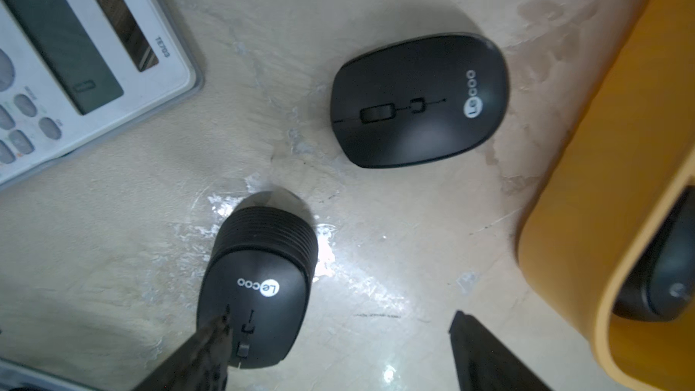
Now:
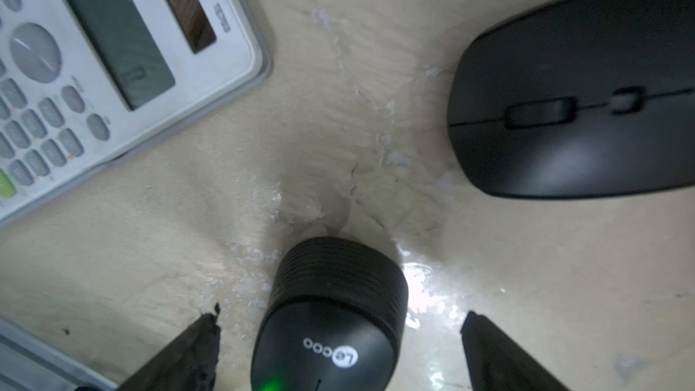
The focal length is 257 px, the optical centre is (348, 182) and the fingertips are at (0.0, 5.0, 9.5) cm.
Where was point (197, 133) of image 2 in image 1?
[140, 133]
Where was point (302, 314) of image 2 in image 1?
[236, 261]
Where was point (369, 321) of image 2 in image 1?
[286, 260]
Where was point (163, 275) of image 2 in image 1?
[108, 259]
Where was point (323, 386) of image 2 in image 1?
[255, 316]
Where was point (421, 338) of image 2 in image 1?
[333, 281]
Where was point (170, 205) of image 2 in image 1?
[115, 195]
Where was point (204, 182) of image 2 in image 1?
[148, 173]
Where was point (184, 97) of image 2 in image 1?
[131, 104]
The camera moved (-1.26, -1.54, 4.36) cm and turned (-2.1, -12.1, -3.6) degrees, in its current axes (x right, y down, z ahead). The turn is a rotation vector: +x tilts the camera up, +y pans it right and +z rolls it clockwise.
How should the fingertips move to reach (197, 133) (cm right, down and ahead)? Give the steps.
In image 1: (140, 133)
Lens distortion: small
Corrected for the turn = (140, 133) rotated by (2.1, 12.1, 3.6) degrees = (220, 120)
Disparity in x = 220 - 197 = 23 px
Pixels from centre = 220 - 348 = -128 px
Depth = (focal length * move right - pixels from centre * move ahead) / disparity = (257 * (-1.26) - (-128) * 4.36) / 23 = (-323.82 - (-558.08)) / 23 = 234.26 / 23 = 10.2 cm
Right of the camera = (x - centre x) * depth / focal length = (197 - 348) * 10.2 / 257 = -6.0 cm
Down from the camera = (y - centre y) * depth / focal length = (133 - 182) * 10.2 / 257 = -1.9 cm
From the fingertips = (right, down, depth) - fingertips = (-6.0, -1.9, 10.2) - (0.0, 5.0, 9.5) = (-6.0, -6.9, 0.7) cm
Between the fingers? no
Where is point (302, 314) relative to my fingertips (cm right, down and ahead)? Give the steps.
In image 1: (236, 261)
Lens distortion: small
Corrected for the turn = (236, 261) rotated by (2.1, 12.1, 3.6) degrees = (293, 241)
Disparity in y = 241 - 314 = -73 px
Pixels from centre = 241 - 182 = 59 px
Depth = (focal length * move down - pixels from centre * move ahead) / disparity = (257 * (-1.54) - 59 * 4.36) / (-73) = (-395.78 - 257.24) / (-73) = -653.02 / (-73) = 8.9 cm
Right of the camera ≈ -1.6 cm
Down from the camera ≈ 4.3 cm
From the fingertips = (right, down, depth) - fingertips = (-1.6, 4.3, 8.9) - (0.0, 5.0, 9.5) = (-1.6, -0.7, -0.6) cm
Between the fingers? yes
